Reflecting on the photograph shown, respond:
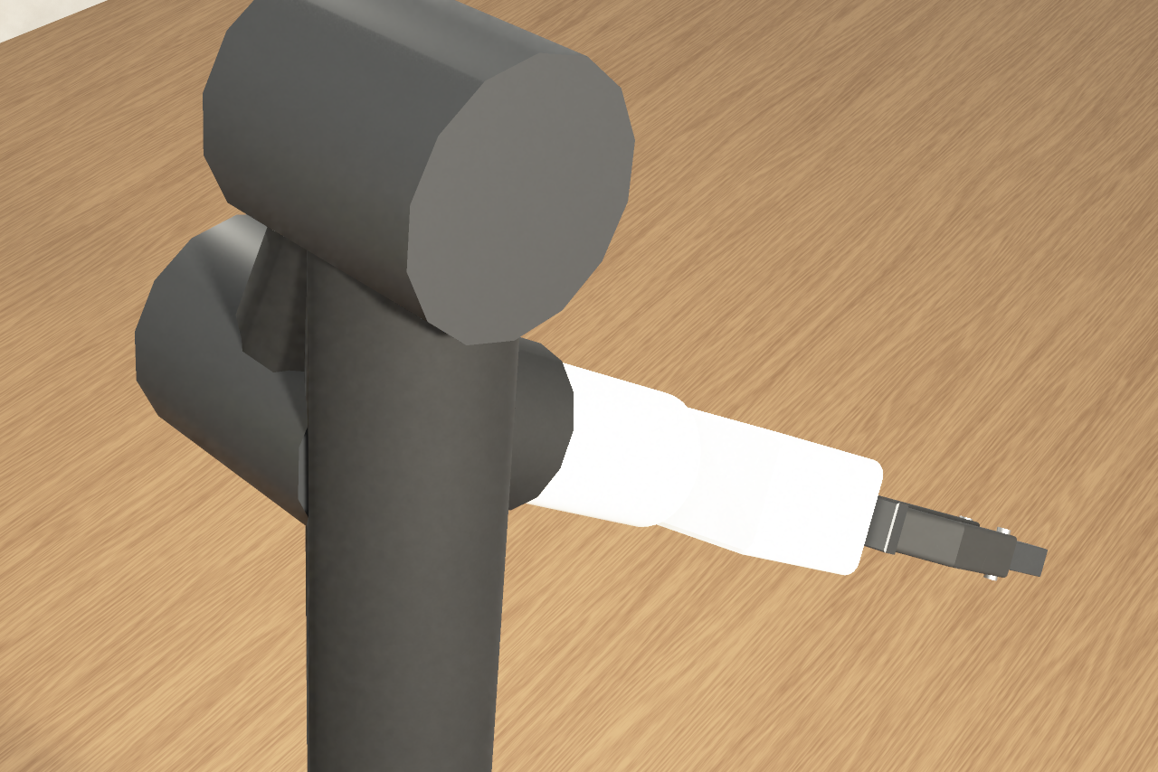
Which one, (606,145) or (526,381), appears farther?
(526,381)

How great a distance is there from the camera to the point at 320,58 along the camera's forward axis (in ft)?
1.175

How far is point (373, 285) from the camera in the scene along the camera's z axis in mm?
362

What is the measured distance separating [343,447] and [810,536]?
0.180 m

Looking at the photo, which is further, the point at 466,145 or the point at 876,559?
the point at 876,559

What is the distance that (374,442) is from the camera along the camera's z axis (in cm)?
39.0

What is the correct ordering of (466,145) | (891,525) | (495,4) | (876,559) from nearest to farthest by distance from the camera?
(466,145) < (891,525) < (876,559) < (495,4)

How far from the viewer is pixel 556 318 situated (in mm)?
2486

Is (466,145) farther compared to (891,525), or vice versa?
(891,525)

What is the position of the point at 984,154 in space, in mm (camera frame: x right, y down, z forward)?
(632, -361, 2762)

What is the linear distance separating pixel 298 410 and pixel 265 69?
0.083m

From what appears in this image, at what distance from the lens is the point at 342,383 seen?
1.269 feet

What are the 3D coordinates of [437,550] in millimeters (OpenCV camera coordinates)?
(-32, 38, 407)

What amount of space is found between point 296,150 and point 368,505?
8.6 cm

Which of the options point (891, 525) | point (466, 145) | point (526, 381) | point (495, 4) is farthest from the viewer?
point (495, 4)

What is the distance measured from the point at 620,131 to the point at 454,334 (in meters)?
0.056

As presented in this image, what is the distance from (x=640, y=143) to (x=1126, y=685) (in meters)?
1.286

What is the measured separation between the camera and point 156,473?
7.457 feet

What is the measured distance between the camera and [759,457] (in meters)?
0.514

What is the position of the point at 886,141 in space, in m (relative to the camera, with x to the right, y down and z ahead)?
(0.487, -0.388, 2.809)

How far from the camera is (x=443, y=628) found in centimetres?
42.0

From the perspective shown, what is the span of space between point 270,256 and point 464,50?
0.260ft

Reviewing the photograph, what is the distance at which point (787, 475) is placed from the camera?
51.2cm
